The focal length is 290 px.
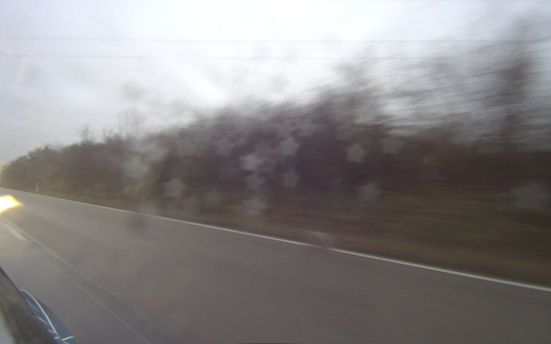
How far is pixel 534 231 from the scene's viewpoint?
20.3 ft

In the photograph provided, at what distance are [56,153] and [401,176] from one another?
51492 millimetres

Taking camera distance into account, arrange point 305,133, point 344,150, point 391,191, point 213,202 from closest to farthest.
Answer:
point 391,191, point 344,150, point 305,133, point 213,202

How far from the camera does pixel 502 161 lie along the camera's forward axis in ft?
26.4

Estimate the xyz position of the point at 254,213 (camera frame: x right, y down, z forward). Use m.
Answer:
(-0.67, 1.65, 11.27)

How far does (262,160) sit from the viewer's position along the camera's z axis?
13.7 meters

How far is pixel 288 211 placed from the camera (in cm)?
1054

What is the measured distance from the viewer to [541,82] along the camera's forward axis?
7.54 m

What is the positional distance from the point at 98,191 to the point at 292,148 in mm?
20422

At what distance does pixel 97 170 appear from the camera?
2949 centimetres

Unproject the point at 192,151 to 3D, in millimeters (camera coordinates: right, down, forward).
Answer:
(-5415, -1314, 19681)

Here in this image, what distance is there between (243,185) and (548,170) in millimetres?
10733

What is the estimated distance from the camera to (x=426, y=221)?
7593 mm

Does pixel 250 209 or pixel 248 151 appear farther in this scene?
pixel 248 151

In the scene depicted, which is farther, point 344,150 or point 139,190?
point 139,190

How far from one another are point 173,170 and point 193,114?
376 centimetres

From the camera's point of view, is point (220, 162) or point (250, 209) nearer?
point (250, 209)

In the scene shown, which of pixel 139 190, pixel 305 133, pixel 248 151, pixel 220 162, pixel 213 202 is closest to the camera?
pixel 305 133

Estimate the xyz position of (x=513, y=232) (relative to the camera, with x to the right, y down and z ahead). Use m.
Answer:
(5.38, 1.33, 6.36)

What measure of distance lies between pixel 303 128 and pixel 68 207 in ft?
41.5

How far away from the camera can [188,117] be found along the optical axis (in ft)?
60.6

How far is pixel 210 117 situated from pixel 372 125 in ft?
37.2

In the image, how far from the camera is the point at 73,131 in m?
32.1
